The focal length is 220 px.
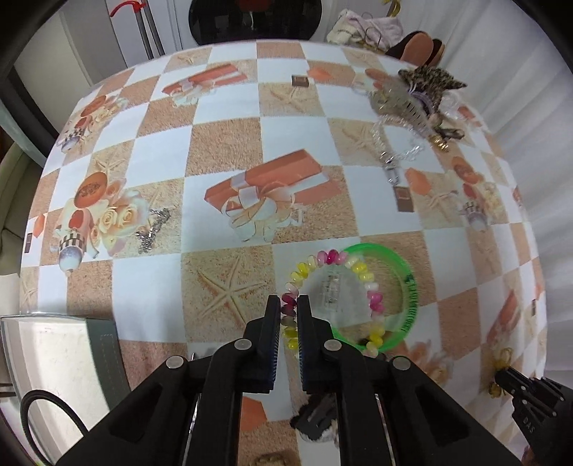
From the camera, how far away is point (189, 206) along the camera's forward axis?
15.3 centimetres

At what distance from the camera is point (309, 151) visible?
0.173 metres

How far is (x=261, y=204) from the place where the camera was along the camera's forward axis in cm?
15.8

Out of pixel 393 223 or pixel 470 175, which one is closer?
pixel 393 223

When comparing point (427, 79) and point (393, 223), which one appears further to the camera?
point (427, 79)

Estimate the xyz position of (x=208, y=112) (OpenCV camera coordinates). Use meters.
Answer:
(-0.078, -0.129, 0.177)

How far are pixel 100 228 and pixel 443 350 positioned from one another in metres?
0.318

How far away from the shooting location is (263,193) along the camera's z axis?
160mm

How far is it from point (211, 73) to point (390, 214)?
25.1 centimetres

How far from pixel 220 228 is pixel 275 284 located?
0.181 feet

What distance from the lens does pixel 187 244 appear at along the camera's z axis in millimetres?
146

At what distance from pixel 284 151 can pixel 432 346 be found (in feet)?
0.667

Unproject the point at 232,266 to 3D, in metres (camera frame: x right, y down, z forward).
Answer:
(-0.038, 0.014, 0.145)

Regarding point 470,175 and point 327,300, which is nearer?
point 327,300

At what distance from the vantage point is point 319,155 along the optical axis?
17.3cm

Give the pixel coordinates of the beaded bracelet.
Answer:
[335,298]

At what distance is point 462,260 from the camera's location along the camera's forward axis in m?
0.160

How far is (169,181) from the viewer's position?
15.7cm
